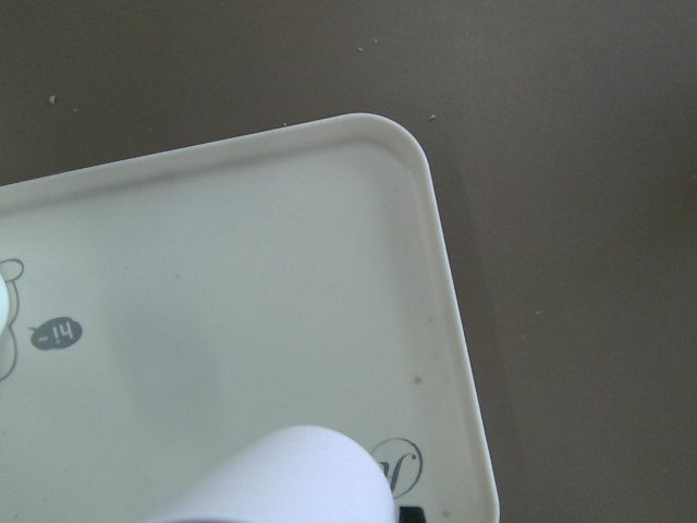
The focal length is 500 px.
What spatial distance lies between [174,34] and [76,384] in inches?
7.58

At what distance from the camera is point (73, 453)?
25.4 centimetres

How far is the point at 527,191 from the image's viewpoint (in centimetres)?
24.8

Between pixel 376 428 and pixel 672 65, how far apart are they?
0.230 m

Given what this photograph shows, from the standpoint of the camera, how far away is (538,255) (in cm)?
24.4

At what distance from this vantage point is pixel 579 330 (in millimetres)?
239

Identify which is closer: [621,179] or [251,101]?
[621,179]

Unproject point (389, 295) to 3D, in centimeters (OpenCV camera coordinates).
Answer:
(1.9, 1.8, 24.8)

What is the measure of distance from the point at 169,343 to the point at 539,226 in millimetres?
194

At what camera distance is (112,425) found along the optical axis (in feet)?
0.833

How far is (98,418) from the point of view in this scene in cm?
25.5

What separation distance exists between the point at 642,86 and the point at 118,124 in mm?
271

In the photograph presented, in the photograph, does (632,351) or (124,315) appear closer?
(632,351)

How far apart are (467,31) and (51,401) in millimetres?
287

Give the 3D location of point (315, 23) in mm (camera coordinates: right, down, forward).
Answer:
(-18, -126, 267)

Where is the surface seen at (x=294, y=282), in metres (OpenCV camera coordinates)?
(-0.028, 0.011, 0.253)

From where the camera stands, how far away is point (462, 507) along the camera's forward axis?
234 mm

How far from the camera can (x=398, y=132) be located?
9.98 inches

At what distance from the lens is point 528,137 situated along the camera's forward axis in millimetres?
250

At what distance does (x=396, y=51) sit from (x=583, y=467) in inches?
8.76
